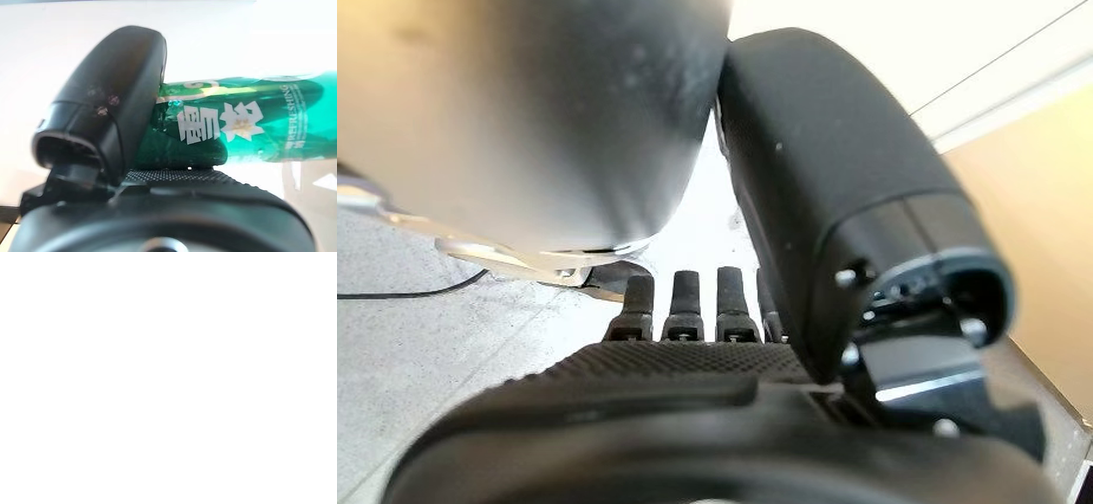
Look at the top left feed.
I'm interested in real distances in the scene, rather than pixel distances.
1. what is distance between the spot at pixel (99,35) and the spot at pixel (109,27)
My estimate is 0.8 inches.
2. What's the camera depth reading for the spot at pixel (109,27)?
The depth is 9.8 inches.
3. How far away does the spot at pixel (99,35) sit from the point where this was shot?
Estimated at 10.0 inches.
